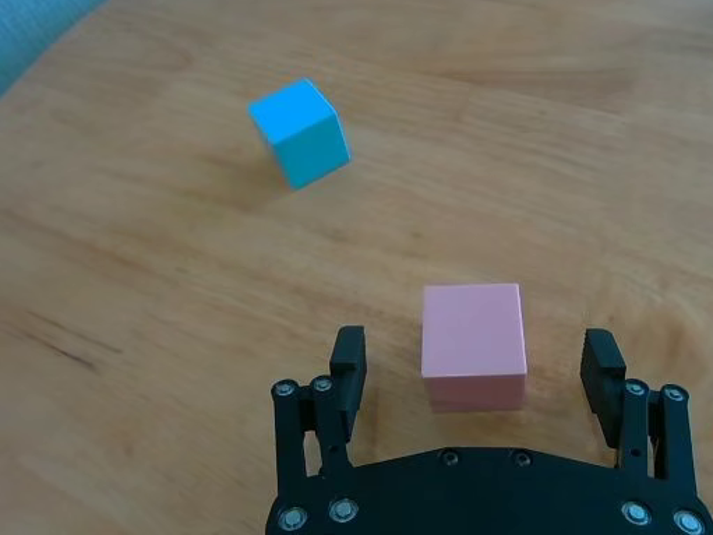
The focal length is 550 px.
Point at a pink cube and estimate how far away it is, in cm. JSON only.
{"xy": [472, 324], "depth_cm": 16.1}
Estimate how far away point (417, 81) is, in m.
0.286
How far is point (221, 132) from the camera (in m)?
0.277
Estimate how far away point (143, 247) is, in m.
0.234
